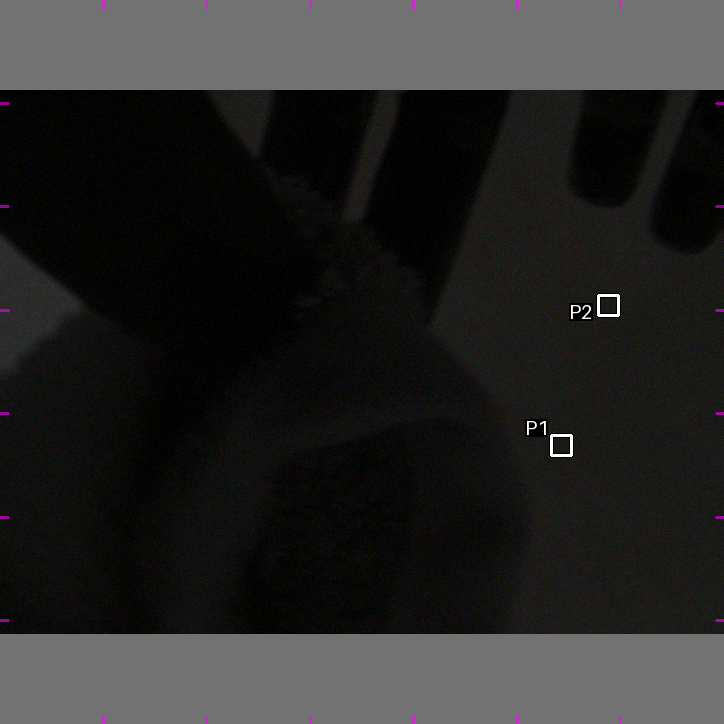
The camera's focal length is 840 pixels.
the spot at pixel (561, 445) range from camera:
631mm
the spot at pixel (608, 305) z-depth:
641mm
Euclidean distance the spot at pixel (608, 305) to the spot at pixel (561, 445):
112mm
